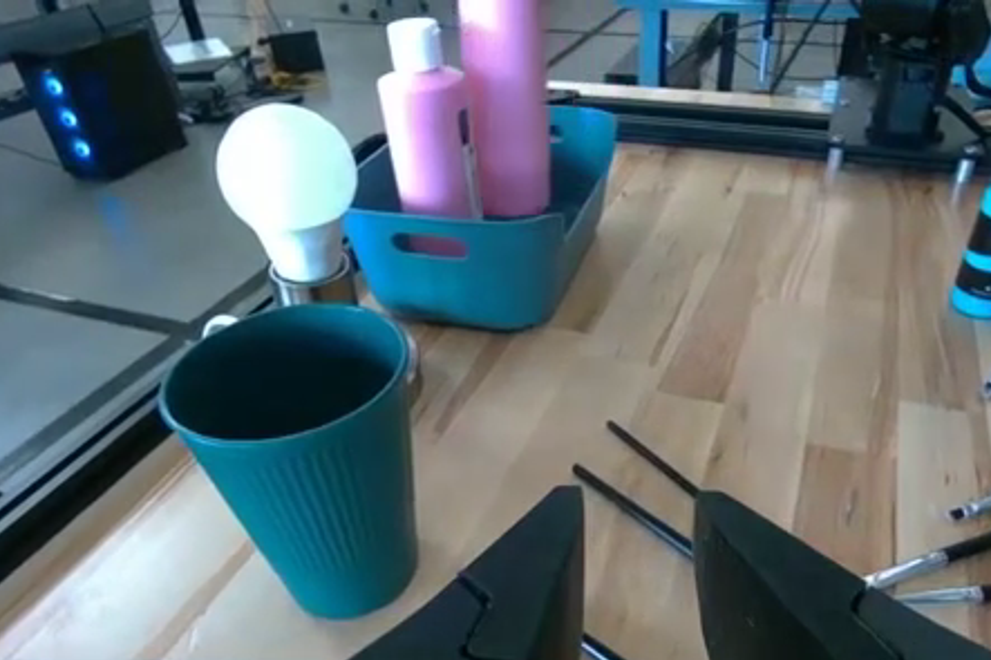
Which side of the white light bulb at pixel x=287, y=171 needs a block so the pink paint bottle at pixel x=511, y=146 can't slide sideways into it, right or left, from the camera's view? right
If the white light bulb drifted to the right in the image and the pink paint bottle at pixel x=511, y=146 didn't move, would the two get closer horizontally? yes
Looking from the bottom of the picture upward, is the dark teal cup seen later than the pink paint bottle at pixel x=511, y=146? no
